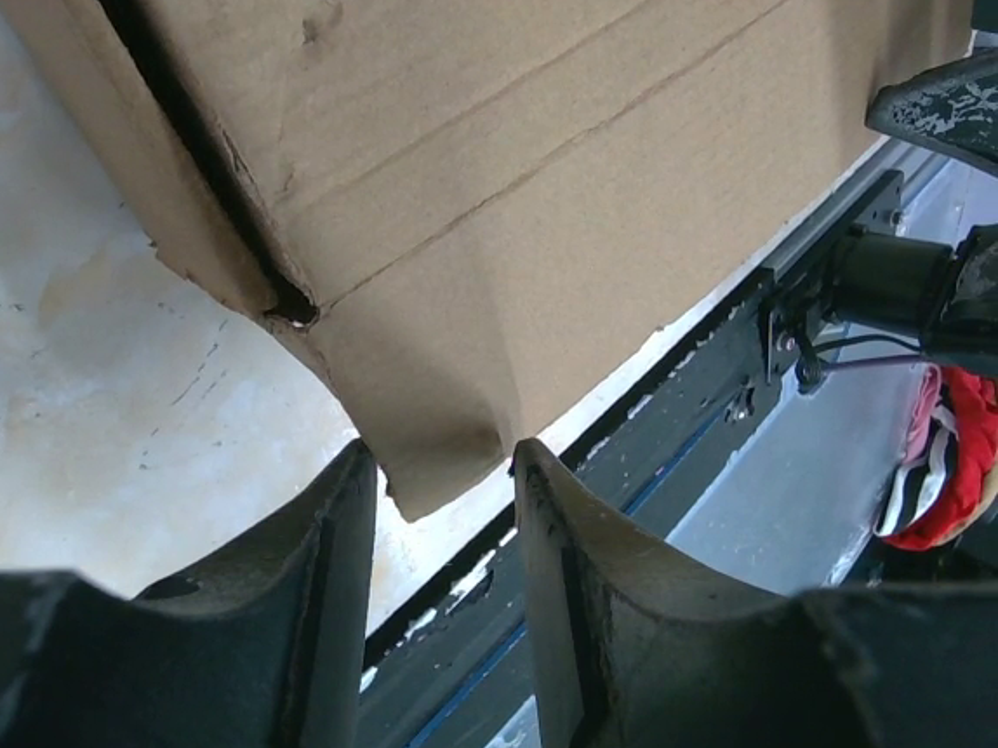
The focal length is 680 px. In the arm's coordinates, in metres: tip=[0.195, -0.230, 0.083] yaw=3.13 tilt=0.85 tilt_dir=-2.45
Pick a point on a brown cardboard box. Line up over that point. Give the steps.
Brown cardboard box: pixel (463, 167)
Where the gripper would land: (454, 455)
Offset right in the image ~ -0.005 m
Offset up in the image ~ 0.062 m
Image right, in the arm's axes = (cos(yaw), sin(yaw)) = (cos(3.13), sin(3.13)) = (-1.000, 0.012)
Image up, in the arm's axes = (-sin(yaw), cos(yaw)) = (-0.012, -1.000)
Move = offset right * image right + offset up * image up = -0.005 * (-1.000, 0.012) + 0.062 * (-0.012, -1.000) = (0.004, -0.062) m
New position = tip + move = (0.195, -0.230) + (0.004, -0.062) = (0.199, -0.292) m
Length of the move = sqrt(0.004**2 + (-0.062)**2) = 0.062 m
Lined up before the move (within 0.02 m)? 0.062 >= 0.02, so no
